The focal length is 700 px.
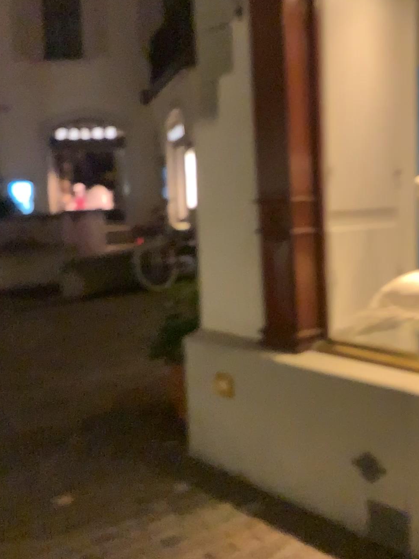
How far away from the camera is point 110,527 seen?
3222mm

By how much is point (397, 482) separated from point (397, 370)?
451 millimetres

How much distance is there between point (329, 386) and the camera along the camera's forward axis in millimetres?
2989

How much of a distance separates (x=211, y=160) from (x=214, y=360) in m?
1.06

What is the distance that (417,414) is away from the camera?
104 inches

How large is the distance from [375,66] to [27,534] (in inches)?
113

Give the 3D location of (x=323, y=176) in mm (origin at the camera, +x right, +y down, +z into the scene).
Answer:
(581, -523, 3522)

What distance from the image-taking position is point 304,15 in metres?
3.36

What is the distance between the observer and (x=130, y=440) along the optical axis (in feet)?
13.9

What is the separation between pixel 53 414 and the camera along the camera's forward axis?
478 cm

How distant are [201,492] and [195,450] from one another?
391 mm

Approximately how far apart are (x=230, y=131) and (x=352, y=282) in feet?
3.39

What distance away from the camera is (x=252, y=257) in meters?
3.43

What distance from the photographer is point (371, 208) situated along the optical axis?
3716 millimetres

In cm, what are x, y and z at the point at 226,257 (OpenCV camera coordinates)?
(9, -12, 368)

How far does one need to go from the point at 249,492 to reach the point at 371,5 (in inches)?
101

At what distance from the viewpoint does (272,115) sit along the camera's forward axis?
10.8 feet

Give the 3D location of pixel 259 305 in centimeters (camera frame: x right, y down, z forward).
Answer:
(24, 13, 343)
